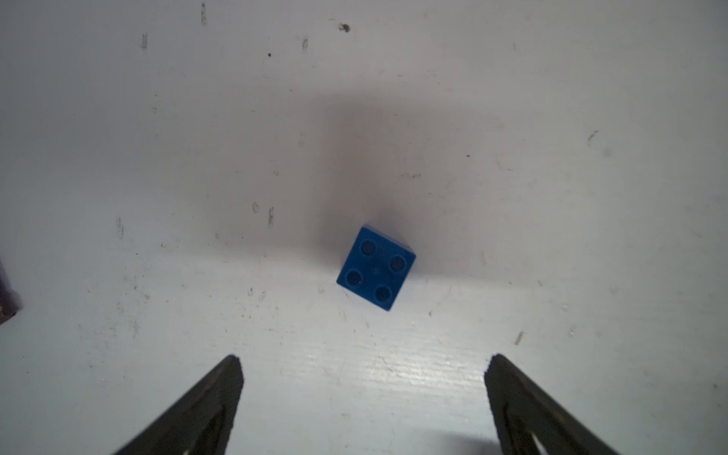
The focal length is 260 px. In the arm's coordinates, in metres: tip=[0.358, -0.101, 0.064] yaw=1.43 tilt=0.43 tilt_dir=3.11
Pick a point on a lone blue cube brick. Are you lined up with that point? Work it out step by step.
Lone blue cube brick: pixel (377, 268)
Where the gripper would land: (367, 309)
Gap right in the image ~ 0.006 m
Gap up in the image ~ 0.027 m
Image right, in the arm's axes = (cos(yaw), sin(yaw)) = (cos(1.43), sin(1.43)) = (0.140, 0.990)
Image up, in the arm's axes = (-sin(yaw), cos(yaw)) = (-0.990, 0.140)
Move = gap right * image right + gap up * image up = 0.006 * (0.140, 0.990) + 0.027 * (-0.990, 0.140) = (-0.026, 0.010) m
New position = tip + move = (0.358, -0.101) + (-0.026, 0.010) = (0.332, -0.091) m
Distance to move = sqrt((-0.026)**2 + 0.010**2) = 0.028 m
Lined up (within 0.02 m)? 0.028 >= 0.02, so no
